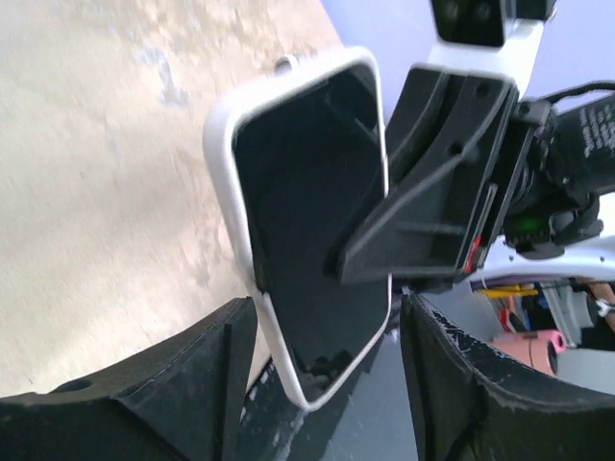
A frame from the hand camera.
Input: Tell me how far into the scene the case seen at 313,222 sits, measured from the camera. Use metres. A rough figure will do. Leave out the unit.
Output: 0.15
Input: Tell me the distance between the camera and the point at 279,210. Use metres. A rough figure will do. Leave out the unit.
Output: 0.14
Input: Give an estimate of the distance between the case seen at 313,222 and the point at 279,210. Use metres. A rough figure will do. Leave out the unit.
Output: 0.02
